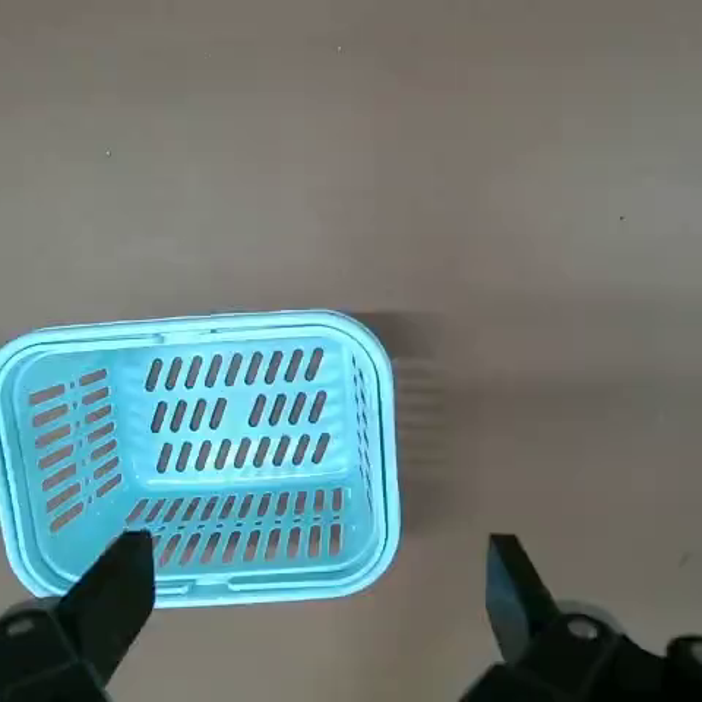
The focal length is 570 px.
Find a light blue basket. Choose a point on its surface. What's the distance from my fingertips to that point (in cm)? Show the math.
Where the fingertips would meet: pixel (323, 543), depth ≈ 15.6 cm
Light blue basket: pixel (231, 435), depth ≈ 62.8 cm
Forward = object depth − fingertip depth = 62.8 − 15.6 = 47.2 cm
Right of the fingertips ≈ -12.6 cm
Down from the fingertips ≈ 3.3 cm
Distance = √(forward² + right² + down²) = √(47.2² + (-12.6)² + 3.3²) = 49.0 cm
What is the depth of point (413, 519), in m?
0.646
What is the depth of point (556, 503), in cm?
64.2
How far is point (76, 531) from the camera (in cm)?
52.2
